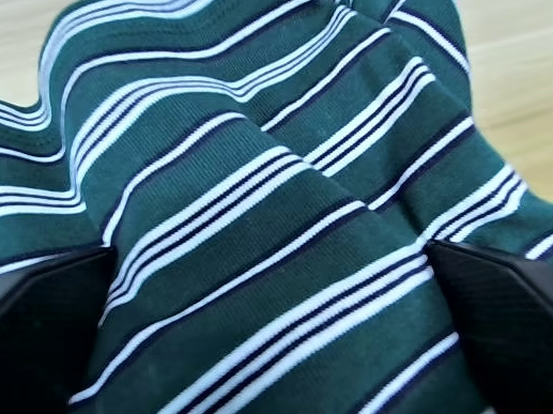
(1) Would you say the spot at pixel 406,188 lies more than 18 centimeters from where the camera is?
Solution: No
